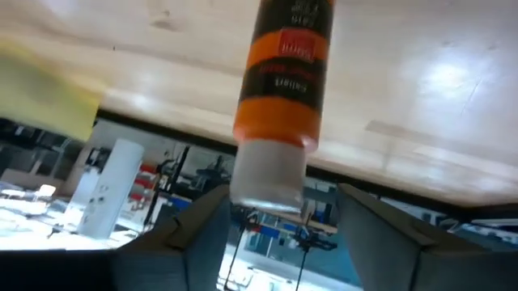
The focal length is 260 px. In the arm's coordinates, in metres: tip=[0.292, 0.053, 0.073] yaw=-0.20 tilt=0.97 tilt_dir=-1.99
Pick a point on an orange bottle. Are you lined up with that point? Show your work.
Orange bottle: pixel (281, 98)
Where the gripper would land if it went straight down: (335, 21)
Gap right in the image ≈ -0.012 m
Gap up in the image ≈ 0.028 m (as if seen from straight overhead; perspective puts the point's pixel below the landing spot)
Image right, in the arm's axes = (cos(yaw), sin(yaw)) = (cos(-0.20), sin(-0.20)) = (0.980, -0.199)
Image up, in the arm's axes = (-sin(yaw), cos(yaw)) = (0.199, 0.980)
Move = gap right × image right + gap up × image up = -0.012 × (0.980, -0.199) + 0.028 × (0.199, 0.980) = (-0.006, 0.030) m
Goal = tip + move = (0.292, 0.053) + (-0.006, 0.030) = (0.286, 0.083) m
Length of the move = √((-0.006)² + 0.030²) = 0.031 m
Lined up (within 0.02 m)? 0.031 ≥ 0.02, so no
